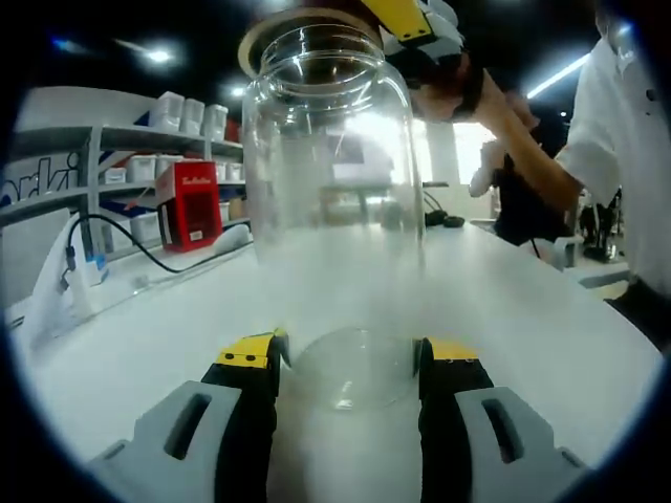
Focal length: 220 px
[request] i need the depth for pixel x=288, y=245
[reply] It's roughly 8.0 cm from the lens.
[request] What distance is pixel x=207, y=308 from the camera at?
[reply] The depth is 19.9 cm.
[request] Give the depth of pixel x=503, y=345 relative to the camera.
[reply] About 10.9 cm.
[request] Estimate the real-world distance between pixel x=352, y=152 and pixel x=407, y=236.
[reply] Best guess: 3.8 cm.
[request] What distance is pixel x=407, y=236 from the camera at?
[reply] The depth is 8.5 cm.
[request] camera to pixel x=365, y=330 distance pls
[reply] Roughly 8.2 cm.
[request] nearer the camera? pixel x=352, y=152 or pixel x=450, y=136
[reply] Going with pixel x=352, y=152.
